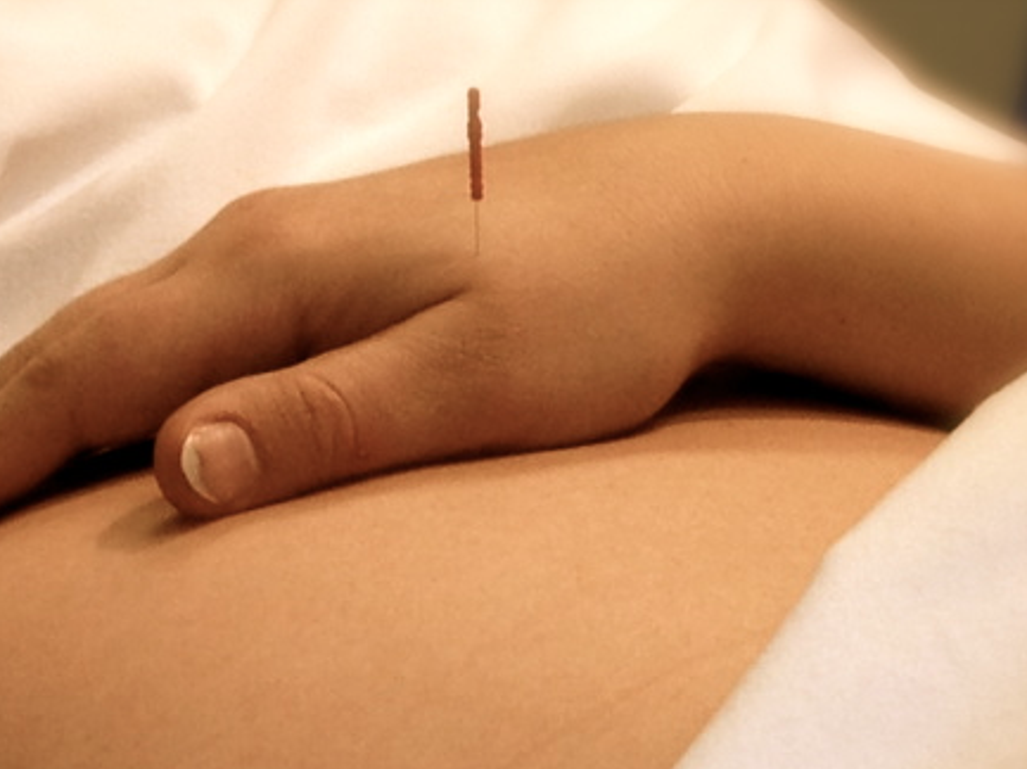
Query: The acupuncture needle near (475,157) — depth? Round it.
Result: I'd say 47 cm.
